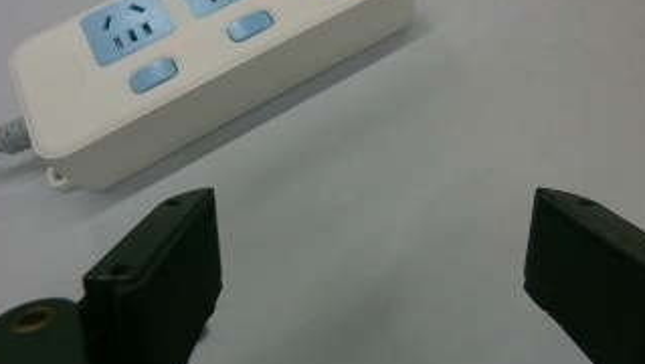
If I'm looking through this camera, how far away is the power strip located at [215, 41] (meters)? 0.174 meters.
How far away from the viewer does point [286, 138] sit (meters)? 0.184 meters.
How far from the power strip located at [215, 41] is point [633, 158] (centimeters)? 16.6 centimeters.
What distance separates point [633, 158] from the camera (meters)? 0.159 meters.
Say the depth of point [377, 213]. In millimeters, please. 163 millimeters.
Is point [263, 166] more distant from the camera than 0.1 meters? Yes.
